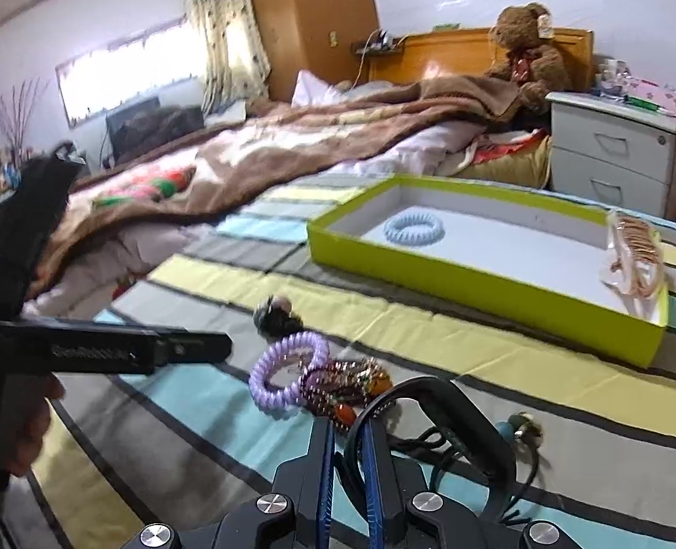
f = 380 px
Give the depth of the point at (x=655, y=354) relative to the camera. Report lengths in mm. 174 millimetres.
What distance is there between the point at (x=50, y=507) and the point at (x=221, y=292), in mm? 222 millimetres.
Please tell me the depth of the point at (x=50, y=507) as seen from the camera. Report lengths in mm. 146 millimetres.
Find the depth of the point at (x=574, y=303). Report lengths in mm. 186 millimetres.
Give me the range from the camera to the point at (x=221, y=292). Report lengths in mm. 317 millimetres.
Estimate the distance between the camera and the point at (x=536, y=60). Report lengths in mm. 968 millimetres.
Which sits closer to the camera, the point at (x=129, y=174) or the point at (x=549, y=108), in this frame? The point at (x=549, y=108).
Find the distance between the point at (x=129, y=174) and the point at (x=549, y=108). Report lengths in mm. 1747 millimetres.
